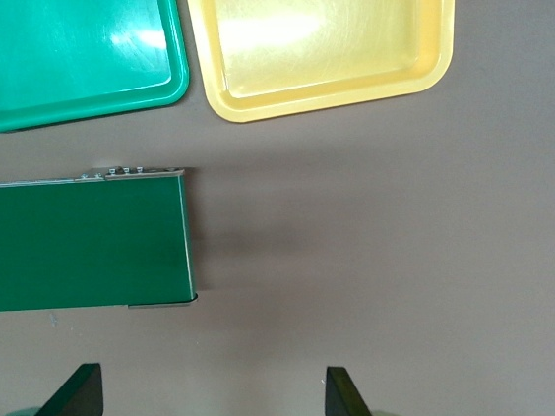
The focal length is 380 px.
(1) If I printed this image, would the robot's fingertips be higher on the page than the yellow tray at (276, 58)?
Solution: No.
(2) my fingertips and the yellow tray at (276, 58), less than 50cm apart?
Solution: Yes.
